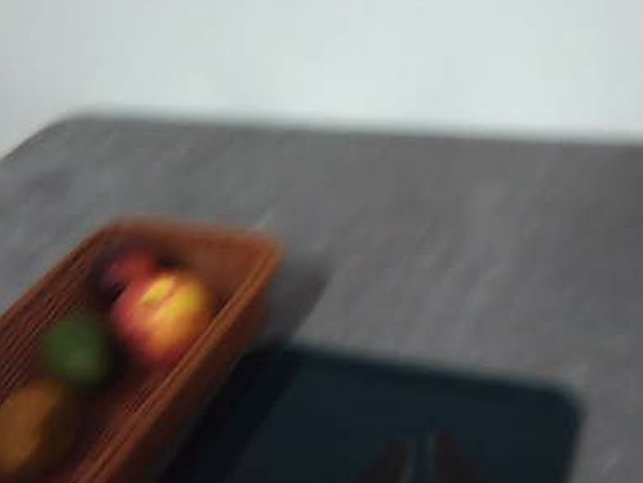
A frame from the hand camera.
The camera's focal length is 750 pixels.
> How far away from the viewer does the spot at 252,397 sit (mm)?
It's 578 mm away.
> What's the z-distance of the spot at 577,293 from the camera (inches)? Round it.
About 23 in from the camera.
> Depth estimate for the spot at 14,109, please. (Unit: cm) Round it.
Around 115 cm.
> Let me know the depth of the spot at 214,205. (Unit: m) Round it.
Estimated at 0.81 m.
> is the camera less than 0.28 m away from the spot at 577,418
nope
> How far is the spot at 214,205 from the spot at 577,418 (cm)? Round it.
Around 46 cm.
